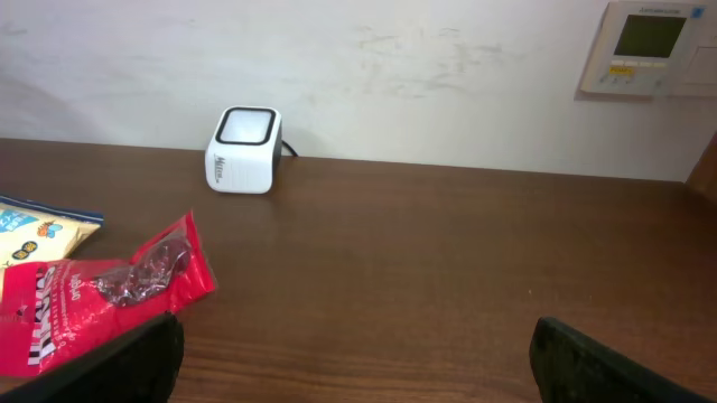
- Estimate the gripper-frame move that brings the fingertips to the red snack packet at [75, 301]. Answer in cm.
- Left 21.1 cm; down 11.1 cm; forward 14.1 cm
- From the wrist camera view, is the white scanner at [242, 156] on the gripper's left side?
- Yep
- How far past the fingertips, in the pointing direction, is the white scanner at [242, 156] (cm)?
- About 38.4 cm
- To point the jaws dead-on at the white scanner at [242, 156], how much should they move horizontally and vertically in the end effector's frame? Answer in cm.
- Left 15.0 cm; down 7.4 cm
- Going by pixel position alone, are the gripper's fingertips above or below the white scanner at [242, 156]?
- Below
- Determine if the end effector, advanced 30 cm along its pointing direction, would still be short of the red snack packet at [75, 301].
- Nope
